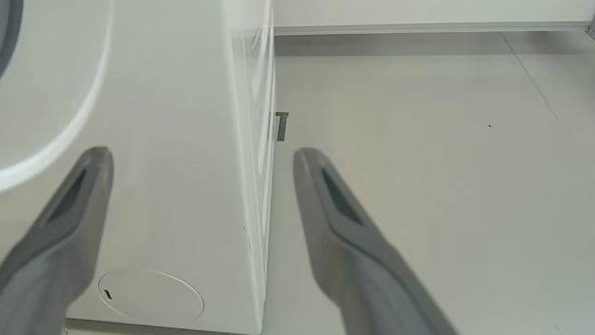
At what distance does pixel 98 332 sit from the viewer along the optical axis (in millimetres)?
495

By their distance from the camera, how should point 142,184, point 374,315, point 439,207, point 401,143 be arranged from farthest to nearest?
point 401,143 → point 439,207 → point 142,184 → point 374,315

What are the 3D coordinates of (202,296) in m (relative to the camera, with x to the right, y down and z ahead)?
(-0.088, 0.119, 0.435)

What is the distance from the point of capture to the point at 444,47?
97.0 cm

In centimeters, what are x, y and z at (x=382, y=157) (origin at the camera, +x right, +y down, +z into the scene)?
(11.8, -1.7, 73.1)

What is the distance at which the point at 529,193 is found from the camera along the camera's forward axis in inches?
27.13

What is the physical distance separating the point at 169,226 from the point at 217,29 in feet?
0.585

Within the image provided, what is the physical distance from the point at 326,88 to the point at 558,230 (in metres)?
0.398

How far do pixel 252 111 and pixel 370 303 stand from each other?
0.282 metres

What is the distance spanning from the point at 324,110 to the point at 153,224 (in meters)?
0.501

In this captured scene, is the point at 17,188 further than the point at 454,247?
No

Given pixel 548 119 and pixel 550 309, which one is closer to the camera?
pixel 550 309

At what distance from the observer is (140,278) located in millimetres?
418

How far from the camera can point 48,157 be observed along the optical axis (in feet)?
1.047

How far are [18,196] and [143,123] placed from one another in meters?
0.142

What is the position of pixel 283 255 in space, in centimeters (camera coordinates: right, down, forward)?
(-2.0, 10.5, 59.1)

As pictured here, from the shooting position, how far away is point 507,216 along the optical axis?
66.0cm

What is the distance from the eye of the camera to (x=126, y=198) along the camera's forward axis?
1.133 ft

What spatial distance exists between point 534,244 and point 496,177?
111 mm

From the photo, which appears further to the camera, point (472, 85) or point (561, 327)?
point (472, 85)

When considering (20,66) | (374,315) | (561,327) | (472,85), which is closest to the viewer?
(374,315)

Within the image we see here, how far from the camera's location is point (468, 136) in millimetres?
775

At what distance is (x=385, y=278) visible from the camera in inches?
3.11
